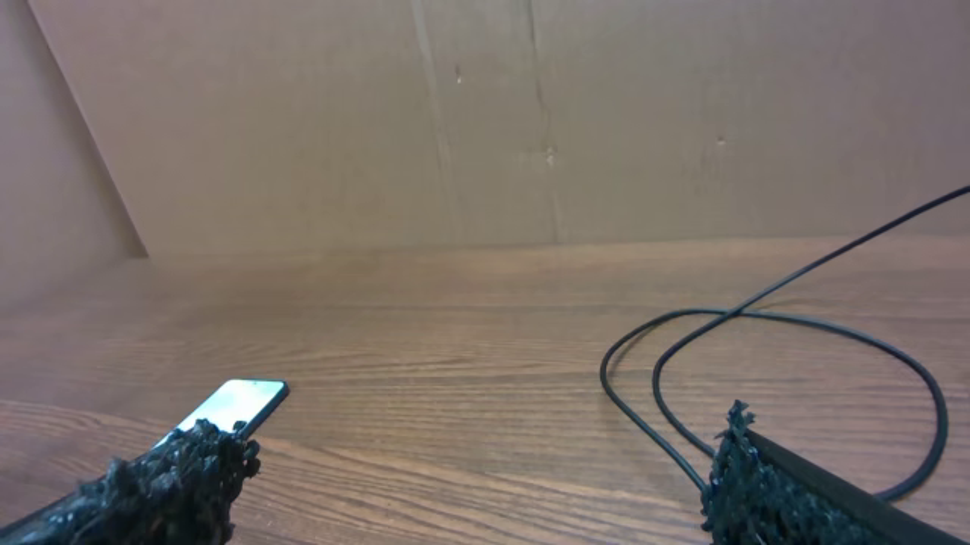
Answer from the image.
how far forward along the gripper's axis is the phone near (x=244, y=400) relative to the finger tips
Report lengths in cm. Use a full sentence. Counting only the direction the gripper points, the phone near (x=244, y=400) is ahead of the jaw tips by 28.1 centimetres.
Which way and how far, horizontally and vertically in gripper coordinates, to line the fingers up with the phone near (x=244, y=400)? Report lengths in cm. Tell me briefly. Shift 21.6 centimetres to the left and 22.0 centimetres down.
